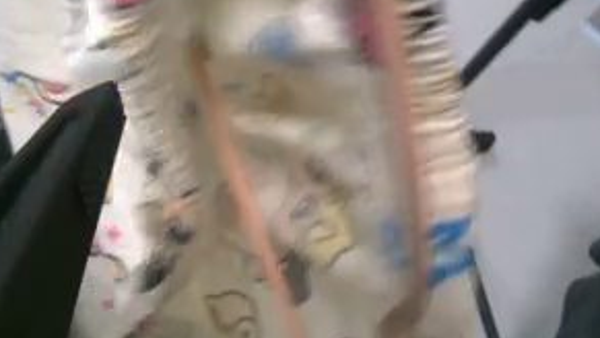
the spot at column 473, row 27 distance to camera:
1.38 metres
the spot at column 549, row 182 observed depth:
1.29 metres
Euclidean the spot at column 537, row 260–the spot at column 526, row 328:
0.13 metres
the spot at column 467, row 25 vs the spot at column 526, row 328 depth delta:
0.22 metres
the spot at column 493, row 87 z-depth:
1.34 metres
estimated depth of the spot at column 537, row 260:
1.22 metres
the spot at column 524, row 264 depth from viewpoint:
1.21 metres
the spot at column 467, row 25 ↔ the spot at column 524, row 264 distance:
0.51 metres
